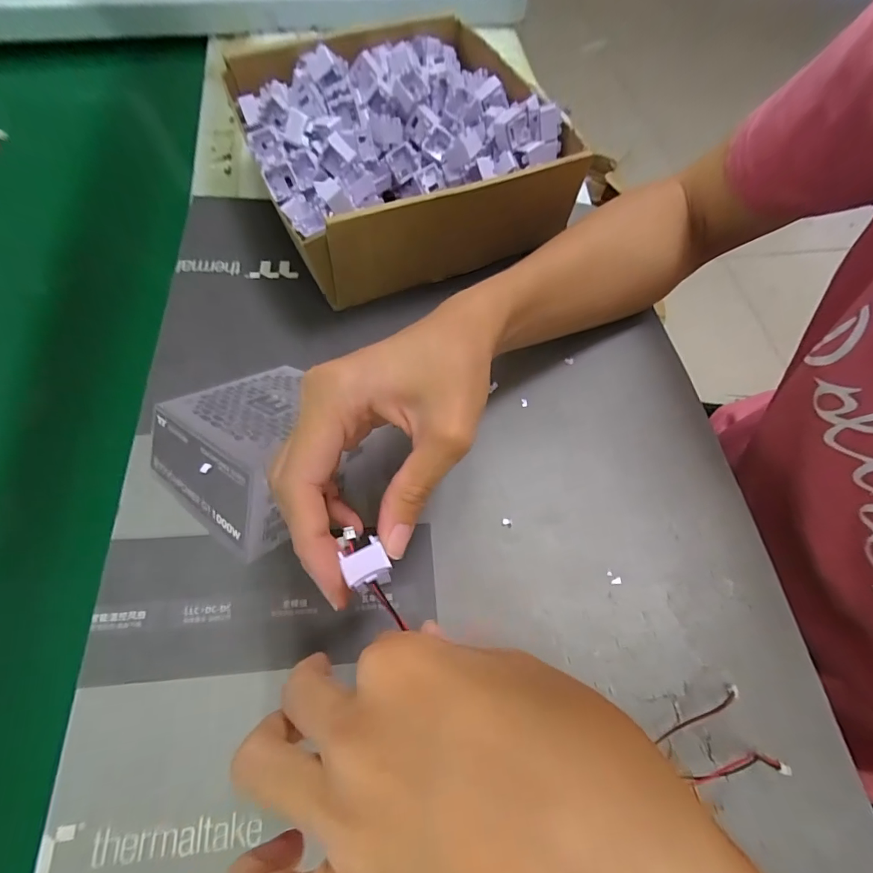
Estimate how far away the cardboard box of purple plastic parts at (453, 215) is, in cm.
34.3
